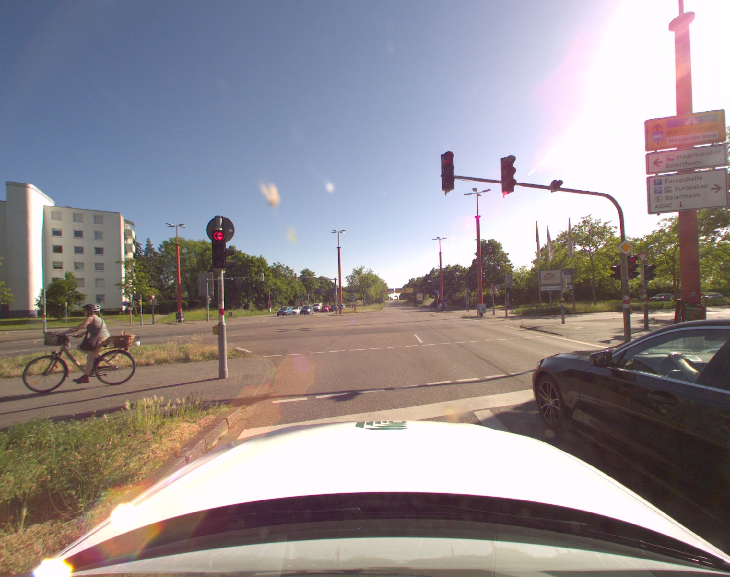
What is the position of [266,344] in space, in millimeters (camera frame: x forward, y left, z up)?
(12884, 3978, -2251)

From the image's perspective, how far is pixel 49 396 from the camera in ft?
19.8

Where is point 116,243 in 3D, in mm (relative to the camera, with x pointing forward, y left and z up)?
(58983, 44754, 7828)

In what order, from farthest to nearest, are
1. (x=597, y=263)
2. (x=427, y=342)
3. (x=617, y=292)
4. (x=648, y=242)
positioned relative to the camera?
(x=617, y=292), (x=648, y=242), (x=597, y=263), (x=427, y=342)

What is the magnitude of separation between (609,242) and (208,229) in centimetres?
4031

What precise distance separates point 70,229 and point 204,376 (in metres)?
68.6

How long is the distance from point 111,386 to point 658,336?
884 centimetres

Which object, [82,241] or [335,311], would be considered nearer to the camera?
[335,311]

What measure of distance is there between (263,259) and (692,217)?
211 ft

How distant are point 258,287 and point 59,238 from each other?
32398 millimetres

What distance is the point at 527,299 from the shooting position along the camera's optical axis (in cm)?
6436

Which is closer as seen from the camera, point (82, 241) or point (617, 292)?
point (82, 241)

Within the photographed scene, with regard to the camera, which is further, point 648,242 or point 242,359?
point 648,242

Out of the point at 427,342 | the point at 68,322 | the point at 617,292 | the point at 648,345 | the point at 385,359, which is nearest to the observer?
the point at 648,345

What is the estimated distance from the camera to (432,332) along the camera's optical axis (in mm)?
15984

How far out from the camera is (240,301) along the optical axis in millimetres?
64499

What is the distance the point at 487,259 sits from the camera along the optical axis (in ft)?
208

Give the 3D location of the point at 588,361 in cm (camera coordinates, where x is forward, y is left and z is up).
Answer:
(273, -202, -65)

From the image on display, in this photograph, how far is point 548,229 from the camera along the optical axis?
119 feet

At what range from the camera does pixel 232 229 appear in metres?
7.21

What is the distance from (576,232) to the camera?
3661cm

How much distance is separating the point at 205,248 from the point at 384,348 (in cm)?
8139

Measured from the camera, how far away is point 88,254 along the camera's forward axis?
57.0 meters
